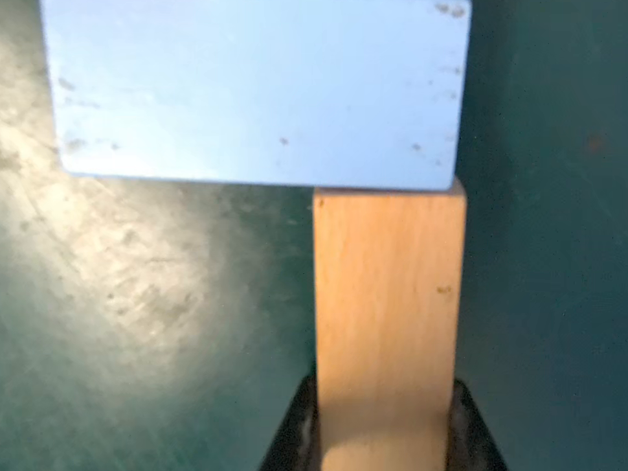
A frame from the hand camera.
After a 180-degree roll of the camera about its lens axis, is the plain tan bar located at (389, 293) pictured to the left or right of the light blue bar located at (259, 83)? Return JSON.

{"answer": "left"}

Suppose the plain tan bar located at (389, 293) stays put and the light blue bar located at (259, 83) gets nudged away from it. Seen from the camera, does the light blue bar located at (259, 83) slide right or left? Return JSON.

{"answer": "left"}

